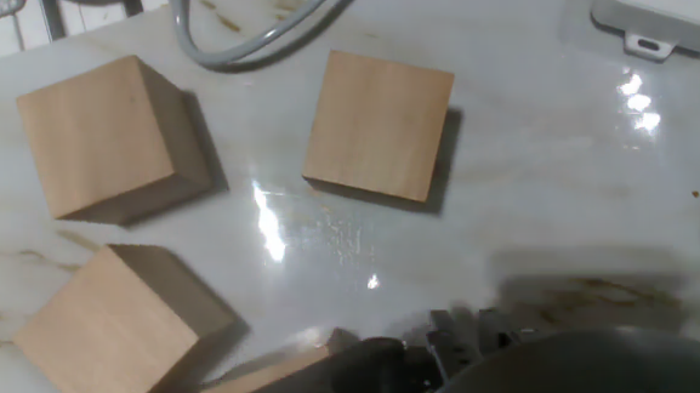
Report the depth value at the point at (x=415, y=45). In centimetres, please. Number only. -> 30.7
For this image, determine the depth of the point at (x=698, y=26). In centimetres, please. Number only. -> 27.0
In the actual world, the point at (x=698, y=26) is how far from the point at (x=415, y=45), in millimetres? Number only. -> 143
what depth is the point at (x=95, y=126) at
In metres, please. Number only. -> 0.257
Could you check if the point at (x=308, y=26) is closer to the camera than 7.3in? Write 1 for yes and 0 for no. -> 0
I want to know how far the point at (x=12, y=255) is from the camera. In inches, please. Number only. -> 12.4
